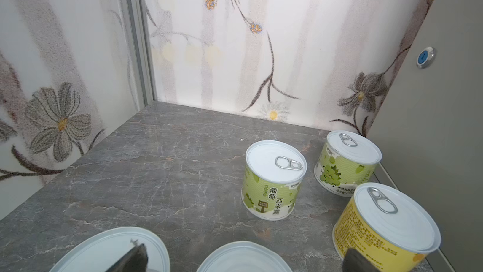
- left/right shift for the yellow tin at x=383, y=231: Right: 0.128 metres
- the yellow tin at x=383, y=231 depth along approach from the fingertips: 0.063 metres
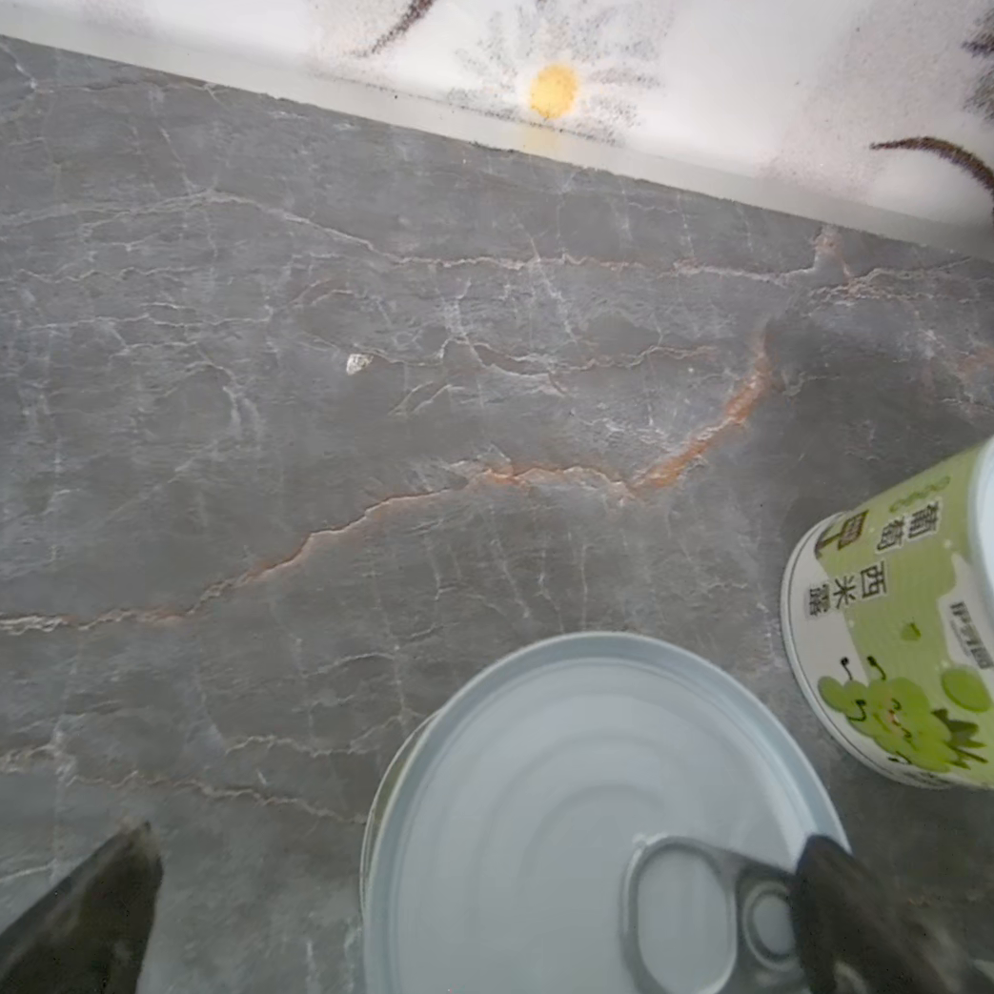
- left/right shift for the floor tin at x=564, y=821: Right: 0.015 metres
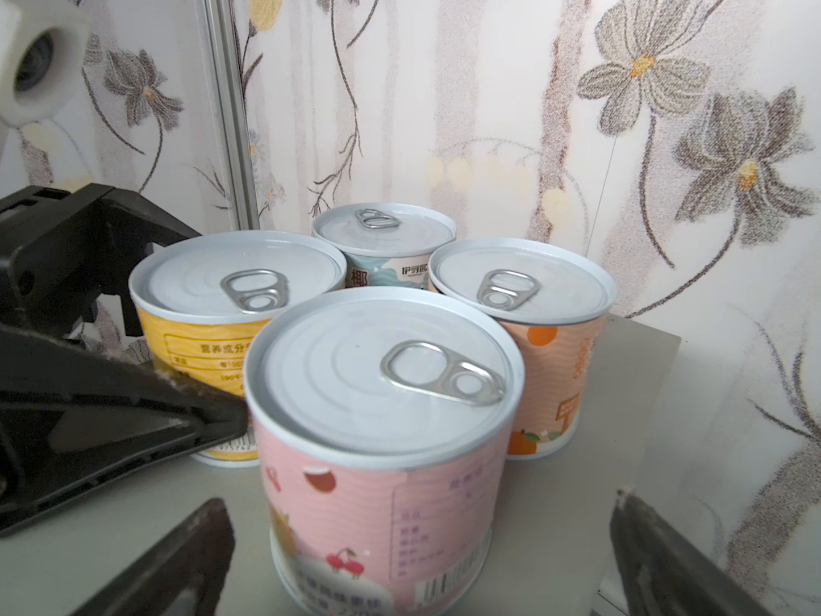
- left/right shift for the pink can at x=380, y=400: Left: 0.009 metres
